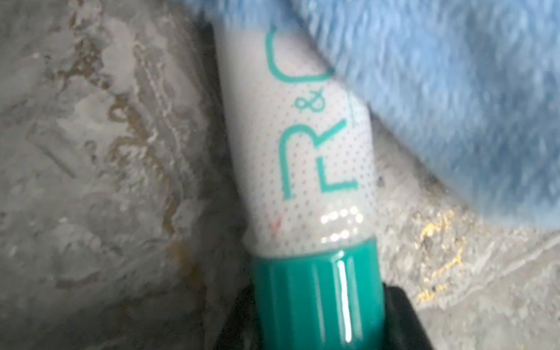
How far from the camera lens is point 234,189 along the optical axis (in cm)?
10.8

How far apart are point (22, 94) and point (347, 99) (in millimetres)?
77

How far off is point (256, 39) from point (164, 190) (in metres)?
0.045

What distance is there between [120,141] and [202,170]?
21 millimetres

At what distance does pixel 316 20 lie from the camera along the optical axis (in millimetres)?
70

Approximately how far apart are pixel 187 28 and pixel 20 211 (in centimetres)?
5.5

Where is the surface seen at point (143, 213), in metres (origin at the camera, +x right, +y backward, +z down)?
(-0.032, -0.105, 0.007)

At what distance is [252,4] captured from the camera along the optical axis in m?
0.075

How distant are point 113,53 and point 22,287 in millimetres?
53

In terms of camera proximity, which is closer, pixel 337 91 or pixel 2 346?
pixel 337 91

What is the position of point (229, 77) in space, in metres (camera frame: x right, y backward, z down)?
(-0.011, -0.087, -0.020)

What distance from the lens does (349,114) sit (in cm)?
8.2

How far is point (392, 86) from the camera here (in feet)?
0.252

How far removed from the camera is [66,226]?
104mm

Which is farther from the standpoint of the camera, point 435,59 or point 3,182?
point 3,182

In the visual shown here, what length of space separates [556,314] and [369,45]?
0.339 feet

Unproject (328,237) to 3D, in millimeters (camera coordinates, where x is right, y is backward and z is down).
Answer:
(10, -83, 11)

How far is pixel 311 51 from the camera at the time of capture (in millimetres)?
79

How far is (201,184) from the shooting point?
0.107m

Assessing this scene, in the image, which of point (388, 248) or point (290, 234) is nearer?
point (290, 234)

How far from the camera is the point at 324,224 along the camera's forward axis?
0.273ft
